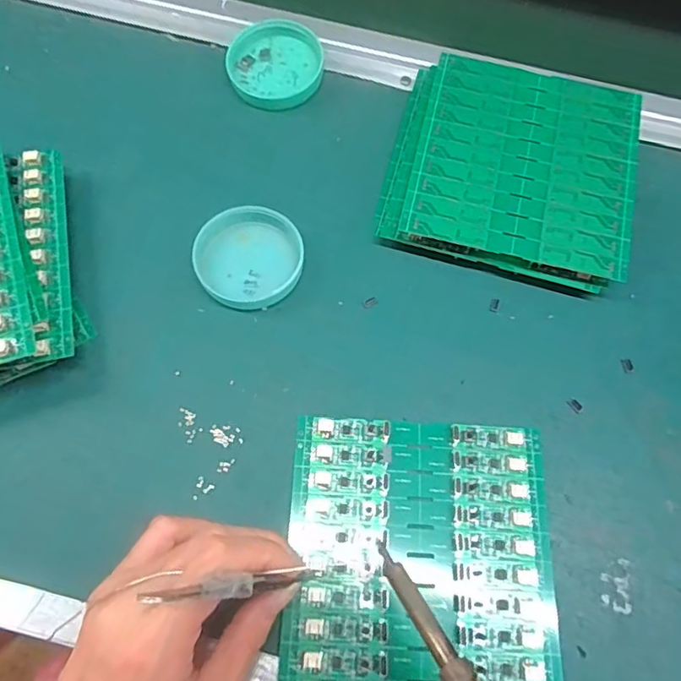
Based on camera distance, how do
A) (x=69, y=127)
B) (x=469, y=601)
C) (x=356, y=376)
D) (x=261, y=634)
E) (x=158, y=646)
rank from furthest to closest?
(x=69, y=127)
(x=356, y=376)
(x=469, y=601)
(x=261, y=634)
(x=158, y=646)

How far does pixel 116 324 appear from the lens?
330 mm

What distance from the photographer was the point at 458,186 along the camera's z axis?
34.2 cm

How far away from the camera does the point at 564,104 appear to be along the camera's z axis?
14.34 inches

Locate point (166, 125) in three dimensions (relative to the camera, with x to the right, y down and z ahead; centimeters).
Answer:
(-11.9, -14.7, 38.3)

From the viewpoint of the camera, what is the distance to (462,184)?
34.3 centimetres

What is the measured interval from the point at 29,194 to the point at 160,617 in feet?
0.822

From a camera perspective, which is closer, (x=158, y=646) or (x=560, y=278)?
(x=158, y=646)

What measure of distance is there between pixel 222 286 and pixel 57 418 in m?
0.118

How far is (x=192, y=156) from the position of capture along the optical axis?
1.225 feet

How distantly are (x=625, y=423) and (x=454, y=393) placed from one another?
0.098 m

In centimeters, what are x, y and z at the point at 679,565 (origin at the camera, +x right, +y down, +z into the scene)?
(17.7, 11.7, 29.2)

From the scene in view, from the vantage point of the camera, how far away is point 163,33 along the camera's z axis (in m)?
0.412

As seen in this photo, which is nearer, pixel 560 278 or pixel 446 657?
pixel 446 657

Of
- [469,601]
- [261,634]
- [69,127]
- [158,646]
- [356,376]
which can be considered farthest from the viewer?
[69,127]

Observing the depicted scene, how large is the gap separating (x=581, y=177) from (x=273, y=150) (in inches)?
7.87

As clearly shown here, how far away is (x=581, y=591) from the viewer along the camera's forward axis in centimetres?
28.6

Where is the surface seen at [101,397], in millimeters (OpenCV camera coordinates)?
(-133, 32, 313)

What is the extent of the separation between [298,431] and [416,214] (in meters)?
0.146

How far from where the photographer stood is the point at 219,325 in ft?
1.084

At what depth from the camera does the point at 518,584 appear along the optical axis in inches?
11.11

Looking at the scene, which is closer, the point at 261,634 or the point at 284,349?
the point at 261,634

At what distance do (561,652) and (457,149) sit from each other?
0.936 ft
